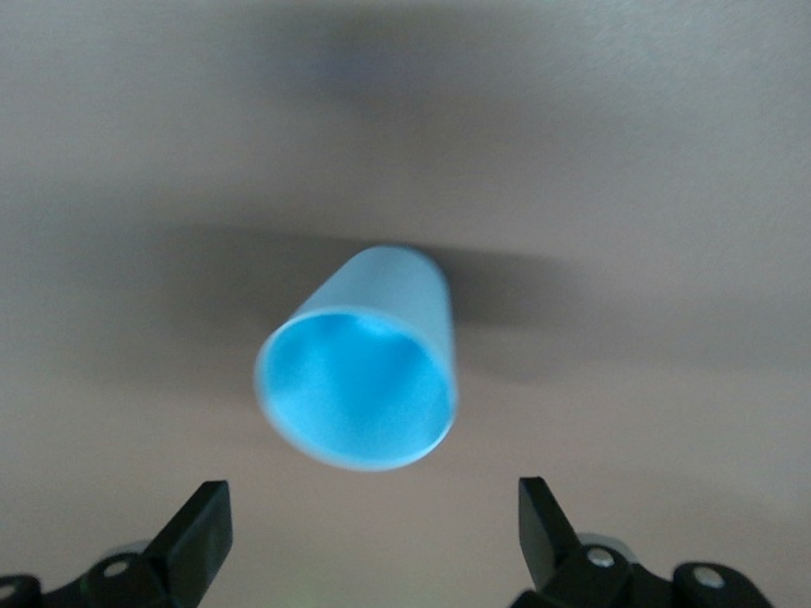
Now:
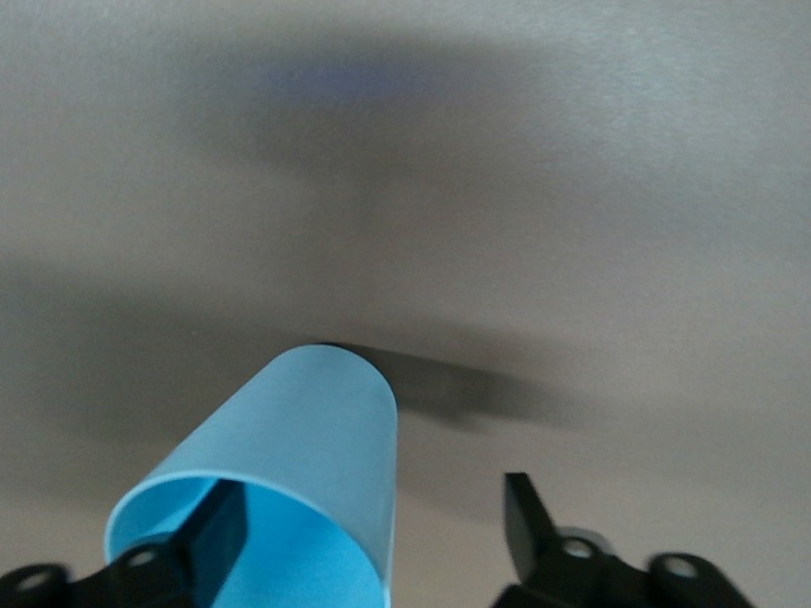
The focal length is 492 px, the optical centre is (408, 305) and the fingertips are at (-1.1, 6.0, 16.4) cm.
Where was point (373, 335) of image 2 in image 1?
[423, 237]
